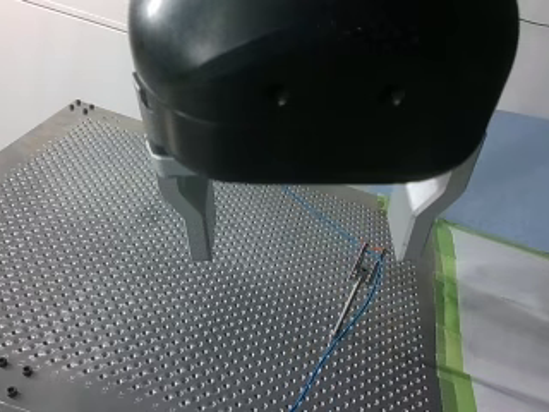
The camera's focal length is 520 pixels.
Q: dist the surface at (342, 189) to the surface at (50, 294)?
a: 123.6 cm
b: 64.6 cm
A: b
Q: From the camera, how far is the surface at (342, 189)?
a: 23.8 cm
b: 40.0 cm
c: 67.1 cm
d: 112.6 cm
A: d
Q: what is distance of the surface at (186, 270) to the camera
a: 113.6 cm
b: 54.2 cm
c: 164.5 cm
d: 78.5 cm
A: d
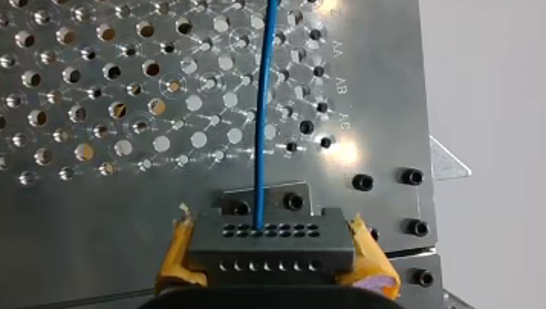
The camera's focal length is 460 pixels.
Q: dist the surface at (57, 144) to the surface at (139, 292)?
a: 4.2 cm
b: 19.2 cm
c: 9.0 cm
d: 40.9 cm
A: c
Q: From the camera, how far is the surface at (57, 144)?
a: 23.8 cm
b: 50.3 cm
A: a
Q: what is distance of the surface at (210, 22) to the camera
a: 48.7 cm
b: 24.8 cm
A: b
